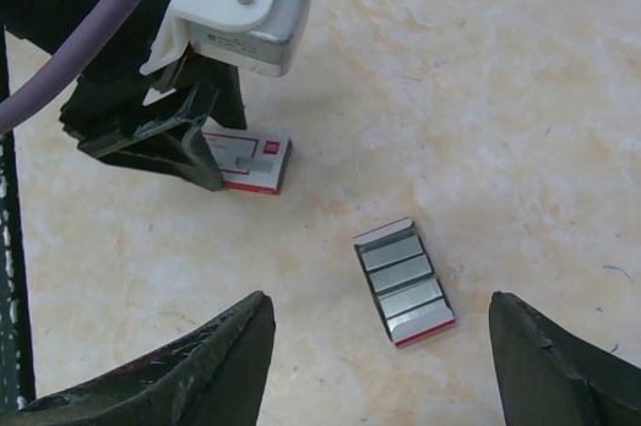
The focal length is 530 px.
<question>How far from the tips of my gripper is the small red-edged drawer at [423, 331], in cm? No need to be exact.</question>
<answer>Distance from the claw tips to the small red-edged drawer at [423, 331] is estimated at 16 centimetres.</answer>
